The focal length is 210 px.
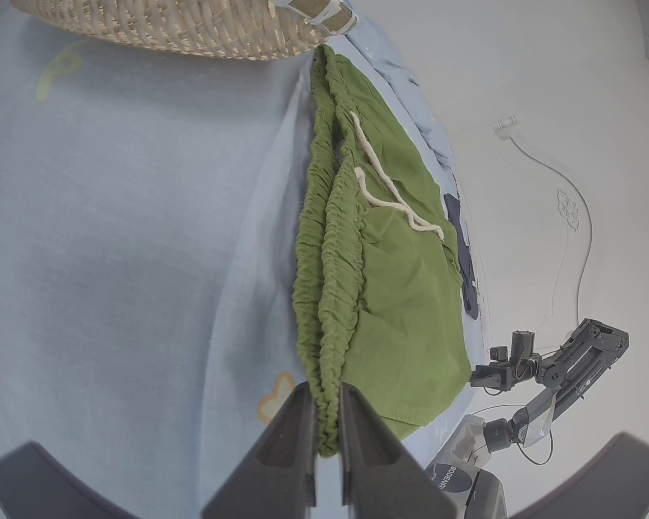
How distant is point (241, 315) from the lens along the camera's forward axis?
0.306ft

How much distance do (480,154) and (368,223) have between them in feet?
4.695

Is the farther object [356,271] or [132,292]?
[356,271]

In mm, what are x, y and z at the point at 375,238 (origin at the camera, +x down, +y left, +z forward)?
(-15, -35, 149)

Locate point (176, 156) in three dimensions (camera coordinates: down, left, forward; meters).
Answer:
(-0.050, 0.070, 0.085)

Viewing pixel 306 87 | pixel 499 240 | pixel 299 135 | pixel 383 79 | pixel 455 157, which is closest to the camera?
pixel 299 135

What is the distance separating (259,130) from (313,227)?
0.078 m

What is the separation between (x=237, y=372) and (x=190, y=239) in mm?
63

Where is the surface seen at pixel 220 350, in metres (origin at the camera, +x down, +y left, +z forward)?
(0.039, 0.045, 0.082)

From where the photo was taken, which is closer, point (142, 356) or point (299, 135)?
point (142, 356)

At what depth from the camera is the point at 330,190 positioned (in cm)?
13.1

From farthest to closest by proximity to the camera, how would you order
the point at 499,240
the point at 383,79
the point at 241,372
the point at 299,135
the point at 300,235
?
the point at 499,240, the point at 383,79, the point at 299,135, the point at 300,235, the point at 241,372

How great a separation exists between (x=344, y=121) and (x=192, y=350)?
7.25 inches

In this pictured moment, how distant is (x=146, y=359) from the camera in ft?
0.196

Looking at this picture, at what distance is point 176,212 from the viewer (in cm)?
8.2

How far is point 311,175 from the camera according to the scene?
129 millimetres

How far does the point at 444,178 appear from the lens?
2.646 feet

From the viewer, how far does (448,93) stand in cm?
130.8

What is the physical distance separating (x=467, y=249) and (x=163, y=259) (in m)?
0.869

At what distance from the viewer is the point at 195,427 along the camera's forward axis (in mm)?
63

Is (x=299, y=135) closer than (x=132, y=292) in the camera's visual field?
No

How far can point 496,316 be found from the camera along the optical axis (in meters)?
0.792
